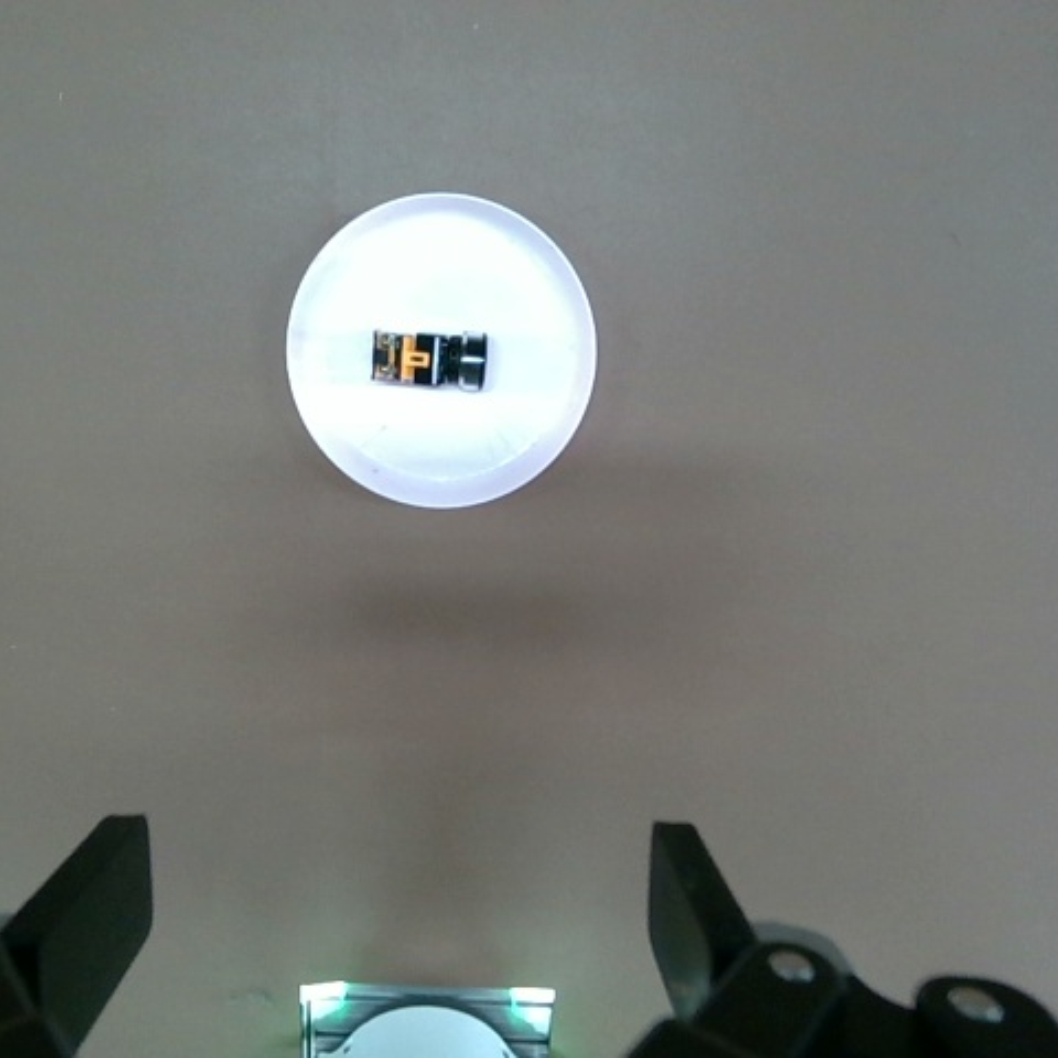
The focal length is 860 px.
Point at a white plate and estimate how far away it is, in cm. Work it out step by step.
Location: (426, 263)
Edges: (441, 195), (441, 505)
Size in the image = 505 - 195 = 310 px
Actual size ≈ 18.4 cm
Depth = focal length · actual size / size in the image = 860 · 18.4 / 310 = 51.0 cm
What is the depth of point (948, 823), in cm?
60.8
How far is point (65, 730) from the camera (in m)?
0.590
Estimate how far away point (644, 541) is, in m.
0.558
